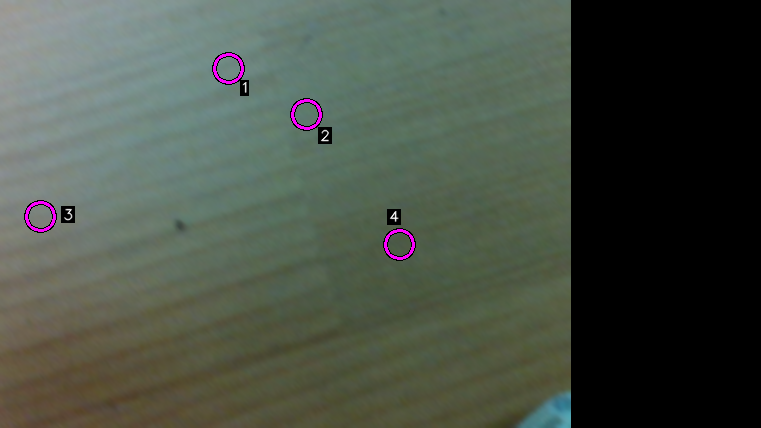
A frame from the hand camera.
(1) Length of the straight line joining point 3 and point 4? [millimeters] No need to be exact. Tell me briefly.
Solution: About 49 millimeters, straight-line.
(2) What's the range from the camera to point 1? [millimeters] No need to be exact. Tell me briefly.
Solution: Point 1 sits about 144 millimeters away.
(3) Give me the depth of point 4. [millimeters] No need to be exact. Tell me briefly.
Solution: Maybe 148 millimeters.
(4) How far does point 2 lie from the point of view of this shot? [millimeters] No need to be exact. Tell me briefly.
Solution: Its depth is about 145 millimeters.
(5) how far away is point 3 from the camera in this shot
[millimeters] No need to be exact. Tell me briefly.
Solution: That's 146 millimeters.
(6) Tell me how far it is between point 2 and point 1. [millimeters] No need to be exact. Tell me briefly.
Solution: approx 12 millimeters
